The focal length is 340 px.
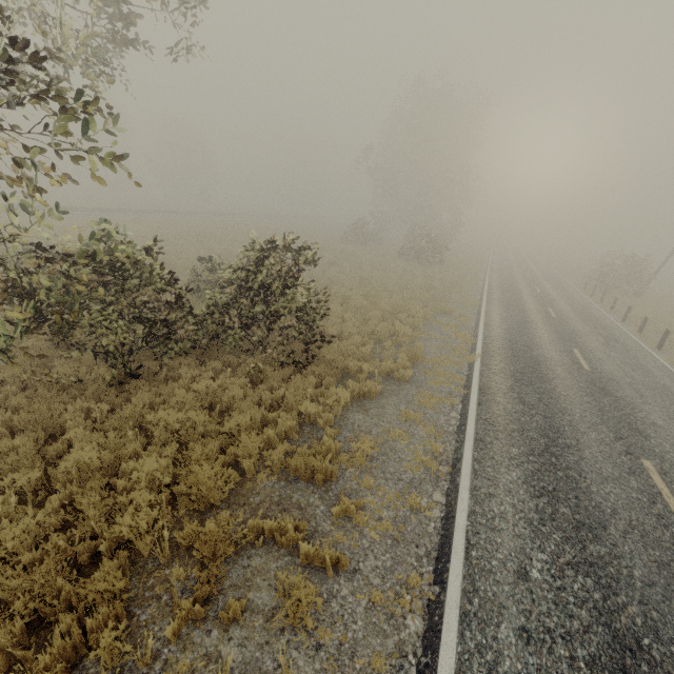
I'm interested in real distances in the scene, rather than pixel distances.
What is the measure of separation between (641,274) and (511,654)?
110 ft

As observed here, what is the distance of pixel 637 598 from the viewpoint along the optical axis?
15.0ft

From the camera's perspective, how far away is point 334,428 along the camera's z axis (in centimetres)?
756

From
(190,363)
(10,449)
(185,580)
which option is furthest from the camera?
(190,363)

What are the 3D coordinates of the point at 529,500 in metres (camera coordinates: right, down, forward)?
(3.42, 2.92, 6.00)

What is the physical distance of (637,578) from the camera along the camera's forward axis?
484 centimetres

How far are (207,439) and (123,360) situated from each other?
8.54 ft

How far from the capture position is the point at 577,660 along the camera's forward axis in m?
3.85

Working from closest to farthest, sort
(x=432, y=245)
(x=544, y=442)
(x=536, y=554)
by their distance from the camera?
(x=536, y=554) < (x=544, y=442) < (x=432, y=245)

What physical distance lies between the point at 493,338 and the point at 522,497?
29.6 ft

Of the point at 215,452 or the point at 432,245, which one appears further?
the point at 432,245

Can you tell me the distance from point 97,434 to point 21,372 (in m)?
3.25

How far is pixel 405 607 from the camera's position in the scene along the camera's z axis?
14.1 feet

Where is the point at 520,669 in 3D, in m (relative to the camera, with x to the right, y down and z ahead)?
(2.04, 3.68, 3.73)

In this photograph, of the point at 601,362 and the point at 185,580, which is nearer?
the point at 185,580

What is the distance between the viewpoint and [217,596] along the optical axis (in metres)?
4.20

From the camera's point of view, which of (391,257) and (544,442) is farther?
(391,257)

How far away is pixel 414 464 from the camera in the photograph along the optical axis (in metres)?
6.79

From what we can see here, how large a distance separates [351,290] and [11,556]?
15.9 m

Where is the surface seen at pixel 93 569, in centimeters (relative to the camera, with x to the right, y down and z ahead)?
(-324, 308, 447)

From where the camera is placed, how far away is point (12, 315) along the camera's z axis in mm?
5273

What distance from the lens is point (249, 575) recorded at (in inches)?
176
